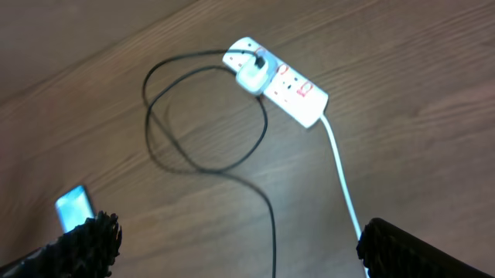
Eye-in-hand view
**Question:** Say the depth of the white socket strip seen at column 291, row 91.
**Answer:** 0.433 m.

**Question:** Is the white socket strip seen at column 291, row 91 within 0.04 m of the gripper's line of approach? Yes or no?
**Answer:** No.

